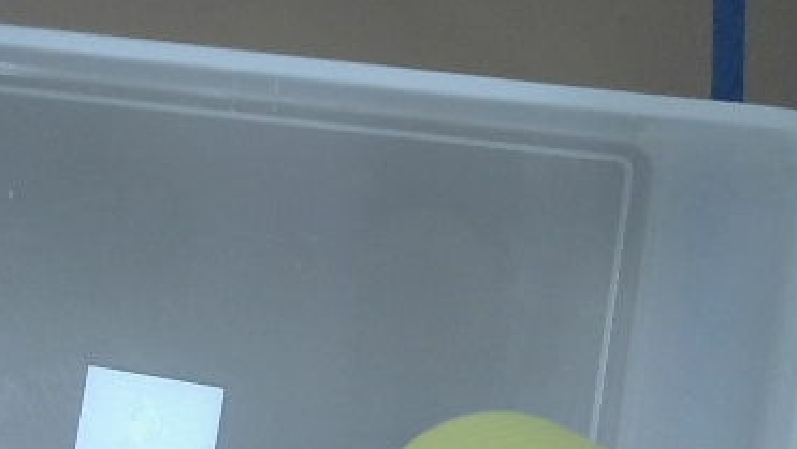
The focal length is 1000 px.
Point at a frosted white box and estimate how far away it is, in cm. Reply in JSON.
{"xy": [256, 132], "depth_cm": 31.4}
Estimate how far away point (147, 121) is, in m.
0.32
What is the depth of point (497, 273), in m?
0.32
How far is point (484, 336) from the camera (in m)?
0.32
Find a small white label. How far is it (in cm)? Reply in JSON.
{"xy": [151, 422], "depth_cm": 32.1}
